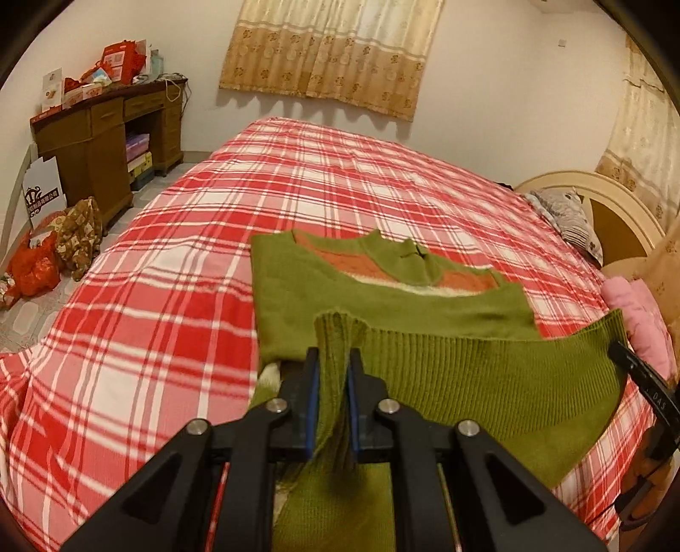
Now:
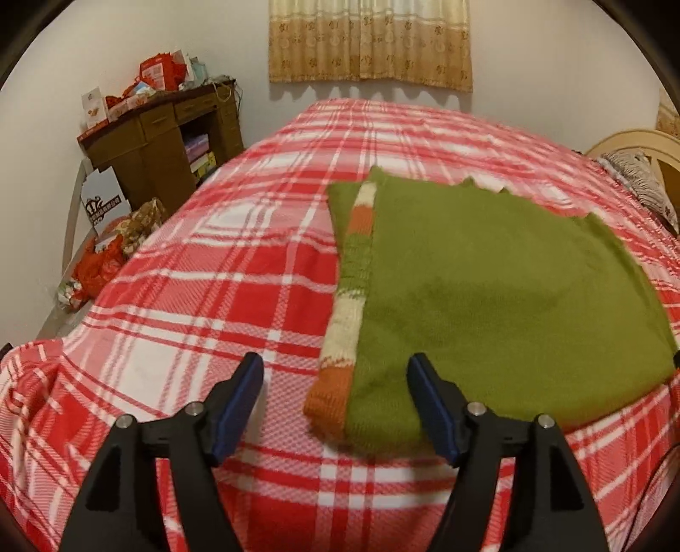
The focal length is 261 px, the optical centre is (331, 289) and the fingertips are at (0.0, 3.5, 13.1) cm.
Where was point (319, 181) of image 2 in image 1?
[244, 227]
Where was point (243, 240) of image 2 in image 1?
[181, 284]
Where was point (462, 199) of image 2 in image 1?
[366, 254]
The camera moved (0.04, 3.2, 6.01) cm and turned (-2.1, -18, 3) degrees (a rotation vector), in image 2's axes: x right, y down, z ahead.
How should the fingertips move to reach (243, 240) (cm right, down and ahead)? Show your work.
Match in image 1: (181, 284)
Lens distortion: too large to triangulate
Depth by eye ≈ 20.1 cm
Right of the camera ≈ -7.1 cm
Down from the camera ≈ -4.0 cm
Offset = (right, down, depth) − fingertips = (-7.1, -4.0, 20.1) − (0.0, 3.5, 13.1) = (-7.1, -7.5, 7.0) cm
If I closed now, would that point be between the fingertips? no
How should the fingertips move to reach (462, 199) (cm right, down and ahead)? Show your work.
Match in image 1: (366, 254)
Lens distortion: too large to triangulate
Depth by eye ≈ 23.6 cm
Right of the camera ≈ 13.6 cm
Down from the camera ≈ -9.4 cm
Offset = (right, down, depth) − fingertips = (13.6, -9.4, 23.6) − (0.0, 3.5, 13.1) = (13.6, -12.9, 10.5) cm
If I closed now, would that point be between the fingertips? no
